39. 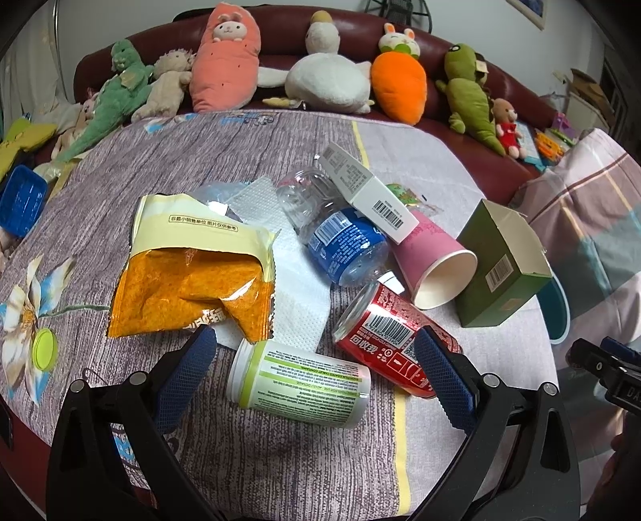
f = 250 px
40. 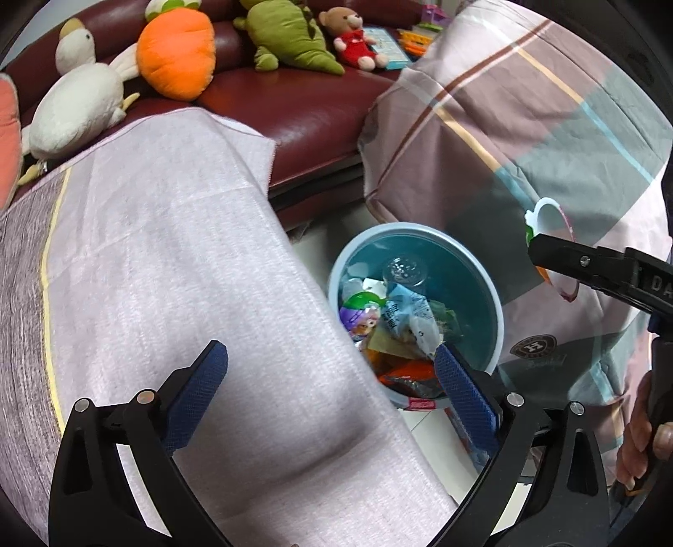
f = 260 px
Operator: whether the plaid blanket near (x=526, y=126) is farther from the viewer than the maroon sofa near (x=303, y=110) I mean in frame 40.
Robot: no
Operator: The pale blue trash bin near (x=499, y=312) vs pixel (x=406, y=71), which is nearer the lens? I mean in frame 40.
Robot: Looking at the pale blue trash bin near (x=499, y=312) and pixel (x=406, y=71), what sits nearer the lens is the pale blue trash bin near (x=499, y=312).
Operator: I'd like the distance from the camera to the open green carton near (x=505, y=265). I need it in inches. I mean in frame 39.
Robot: From where the picture was taken, the open green carton near (x=505, y=265) is about 6.4 inches away.
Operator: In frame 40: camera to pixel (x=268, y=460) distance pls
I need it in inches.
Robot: The depth of pixel (x=268, y=460) is 5.1 inches.
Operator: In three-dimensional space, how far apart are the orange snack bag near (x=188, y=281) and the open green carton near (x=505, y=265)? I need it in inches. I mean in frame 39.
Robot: As the crow flies, the orange snack bag near (x=188, y=281) to the open green carton near (x=505, y=265) is 9.6 inches.
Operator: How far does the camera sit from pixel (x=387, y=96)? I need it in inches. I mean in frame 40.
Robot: Looking through the camera, pixel (x=387, y=96) is about 14.5 inches away.
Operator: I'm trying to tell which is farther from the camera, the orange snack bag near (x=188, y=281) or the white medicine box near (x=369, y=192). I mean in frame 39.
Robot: Looking at the orange snack bag near (x=188, y=281) and the white medicine box near (x=369, y=192), the one further back is the white medicine box.
